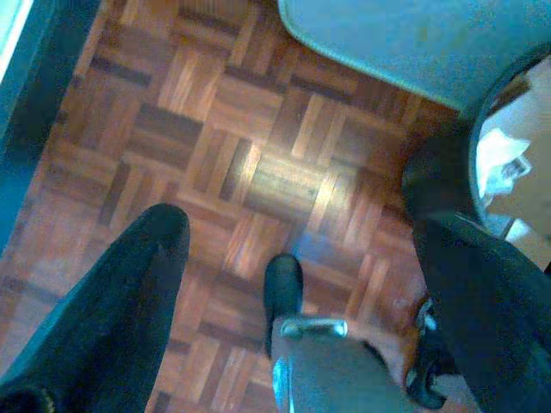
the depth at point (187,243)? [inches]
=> 3.9 in
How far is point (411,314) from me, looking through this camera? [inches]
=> 25.2 in
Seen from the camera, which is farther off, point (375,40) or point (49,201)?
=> point (49,201)
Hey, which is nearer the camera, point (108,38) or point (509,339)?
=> point (509,339)
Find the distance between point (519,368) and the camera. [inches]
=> 2.5 in
